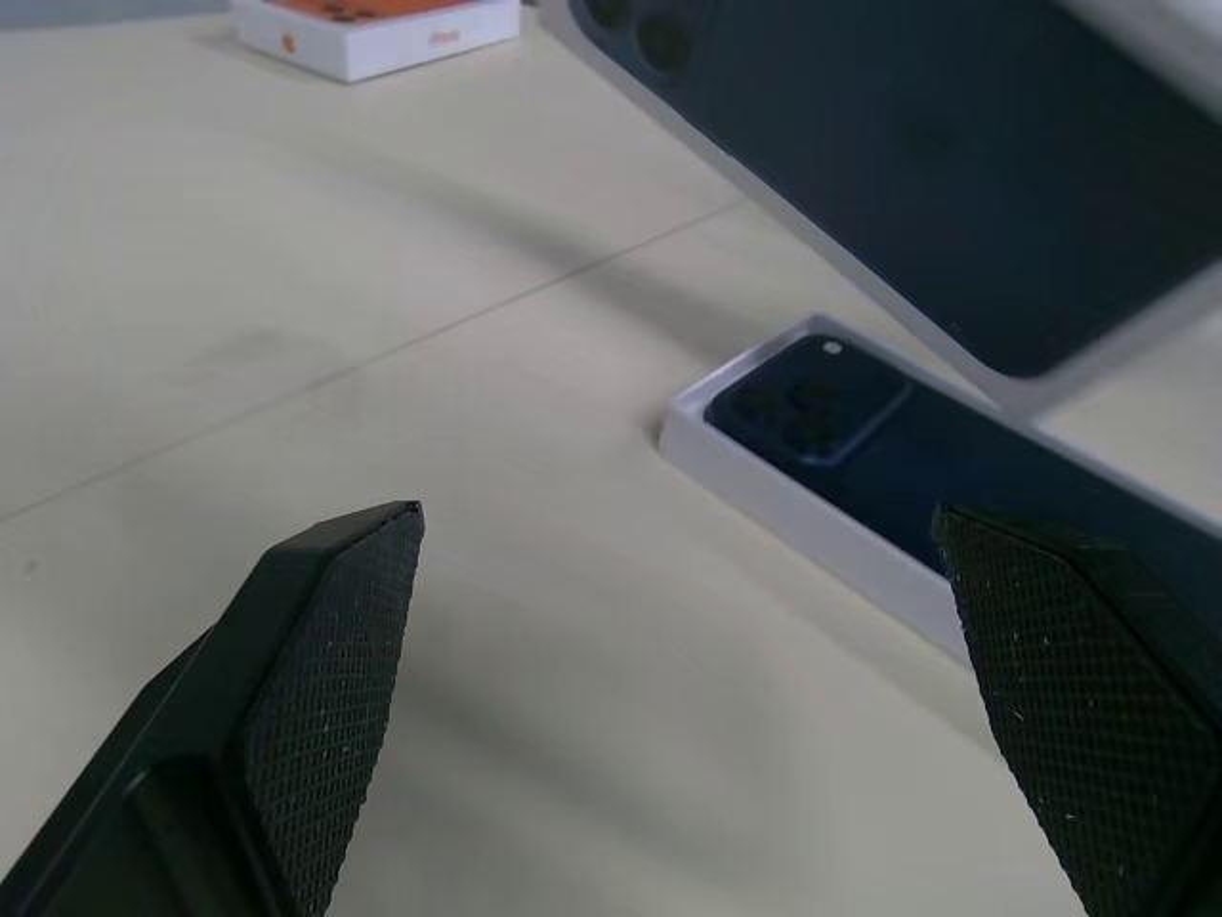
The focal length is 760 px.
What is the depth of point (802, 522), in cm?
19.5
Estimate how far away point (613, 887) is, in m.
0.126
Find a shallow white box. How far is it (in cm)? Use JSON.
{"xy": [350, 52], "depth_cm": 40.9}
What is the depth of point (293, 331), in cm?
24.8
